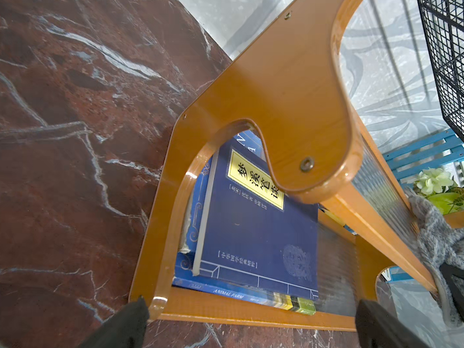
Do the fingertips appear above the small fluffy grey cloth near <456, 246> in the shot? no
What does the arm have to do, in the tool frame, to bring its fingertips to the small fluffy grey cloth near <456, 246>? 29.8cm right / 12.7cm down / 18.5cm forward
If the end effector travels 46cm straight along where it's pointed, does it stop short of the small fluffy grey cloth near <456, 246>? no
